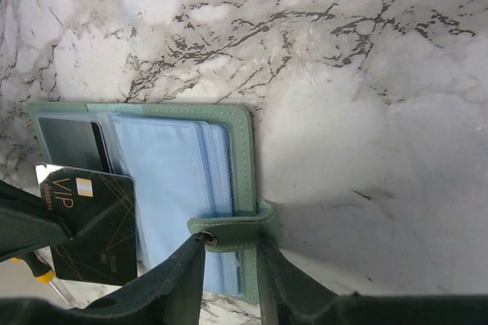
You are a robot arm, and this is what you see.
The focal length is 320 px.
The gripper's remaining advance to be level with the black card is 0.036 m.
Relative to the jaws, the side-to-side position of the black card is 0.078 m left.
